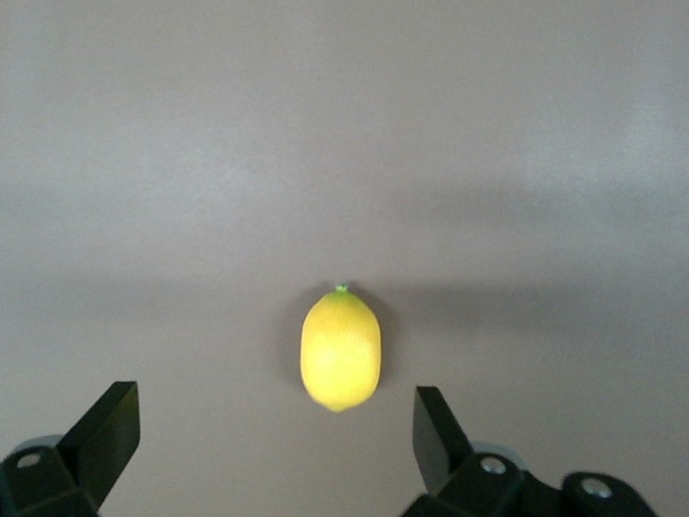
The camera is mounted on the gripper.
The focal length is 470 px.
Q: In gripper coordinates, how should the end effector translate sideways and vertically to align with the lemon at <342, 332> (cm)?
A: The in-plane displacement from the gripper axis to the lemon at <342, 332> amounts to 3.5 cm to the right and 2.4 cm down.
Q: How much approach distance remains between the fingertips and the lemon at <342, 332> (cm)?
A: Only counting the approach direction, the lemon at <342, 332> is forward of the fingertip plane by 16.7 cm.
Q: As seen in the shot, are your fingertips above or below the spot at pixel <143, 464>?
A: The fingertips appear above the spot at pixel <143, 464> in the shot.
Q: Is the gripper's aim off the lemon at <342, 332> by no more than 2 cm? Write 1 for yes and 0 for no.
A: 0
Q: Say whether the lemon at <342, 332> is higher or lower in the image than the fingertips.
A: The lemon at <342, 332> is higher in the image.
